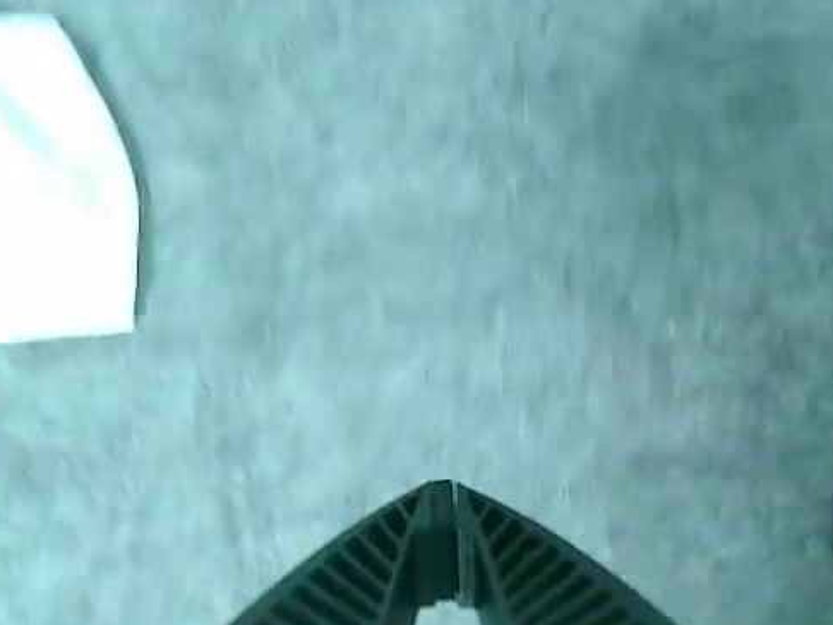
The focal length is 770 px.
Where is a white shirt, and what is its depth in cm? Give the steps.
Location: (40, 172)
Endpoints: (46, 16), (46, 338)
Span in pixels = 338 − 16 = 322 px
Real span ≈ 9.6 cm
Depth = focal length × real span / span in pixels = 770 × 9.6 / 322 = 23.0 cm
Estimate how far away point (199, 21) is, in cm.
23.1
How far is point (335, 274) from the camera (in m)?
0.240
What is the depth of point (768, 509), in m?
0.248
